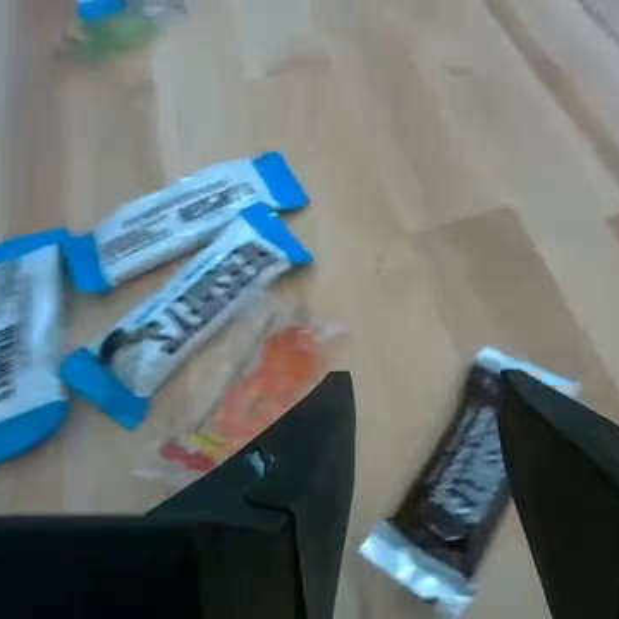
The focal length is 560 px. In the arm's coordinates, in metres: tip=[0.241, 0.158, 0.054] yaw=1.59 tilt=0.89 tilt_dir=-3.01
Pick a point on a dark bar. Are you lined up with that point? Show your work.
Dark bar: pixel (461, 473)
Going straight down, the gripper lands at: (453, 476)
Gap right in the image: about 0.003 m
Gap up in the image: about 0.001 m
Image right, in the arm's axes = (cos(yaw), sin(yaw)) = (cos(1.59), sin(1.59)) = (-0.019, 1.000)
Image up, in the arm's axes = (-sin(yaw), cos(yaw)) = (-1.000, -0.019)
Move = gap right * image right + gap up * image up = 0.003 * (-0.019, 1.000) + 0.001 * (-1.000, -0.019) = (-0.001, 0.003) m
New position = tip + move = (0.241, 0.158) + (-0.001, 0.003) = (0.240, 0.161) m
Length of the move = sqrt((-0.001)^2 + 0.003^2) = 0.003 m
Lined up (within 0.02 m)? 0.003 < 0.02, so yes
